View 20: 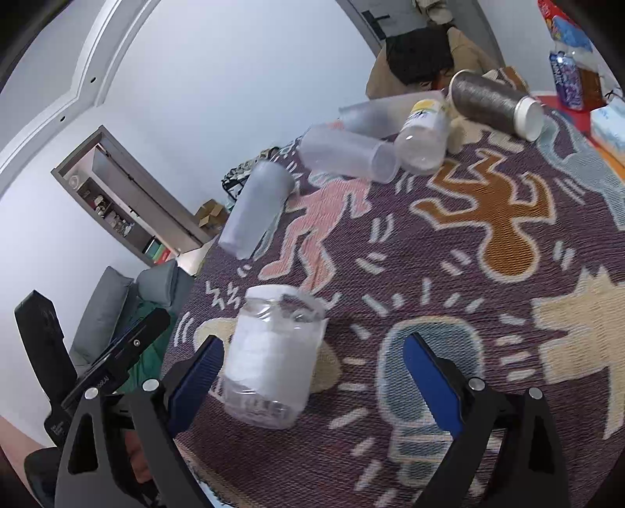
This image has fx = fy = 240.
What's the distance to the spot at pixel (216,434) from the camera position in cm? About 19.9 cm.
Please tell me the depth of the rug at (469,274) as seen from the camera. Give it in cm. About 16.4 cm.
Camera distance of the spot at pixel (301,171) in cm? About 46.7 cm.
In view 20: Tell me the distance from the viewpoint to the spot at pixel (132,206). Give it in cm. About 243.8 cm.
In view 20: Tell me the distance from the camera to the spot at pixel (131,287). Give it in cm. About 166.9 cm.
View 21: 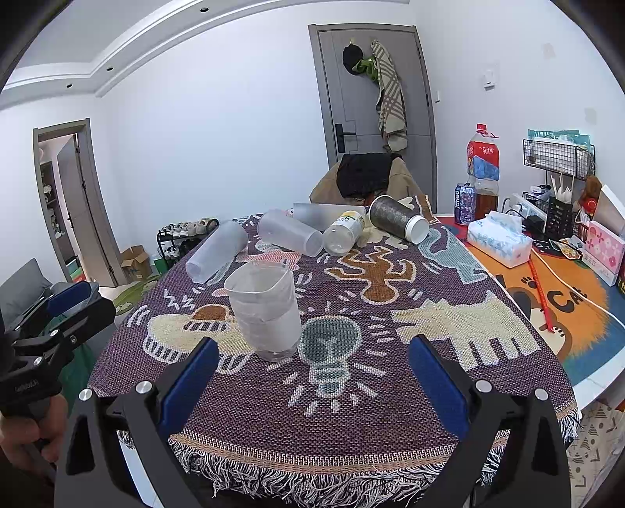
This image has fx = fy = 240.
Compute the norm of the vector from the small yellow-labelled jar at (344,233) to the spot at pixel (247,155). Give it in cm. About 167.9 cm.
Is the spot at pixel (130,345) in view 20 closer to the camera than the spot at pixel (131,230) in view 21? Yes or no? Yes.
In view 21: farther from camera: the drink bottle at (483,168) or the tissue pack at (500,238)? The drink bottle.
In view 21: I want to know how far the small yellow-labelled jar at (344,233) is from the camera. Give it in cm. About 46.4 cm.
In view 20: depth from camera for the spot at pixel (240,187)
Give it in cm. About 202.7 cm.
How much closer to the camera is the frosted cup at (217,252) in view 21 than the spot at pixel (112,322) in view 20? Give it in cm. 92.0 cm.
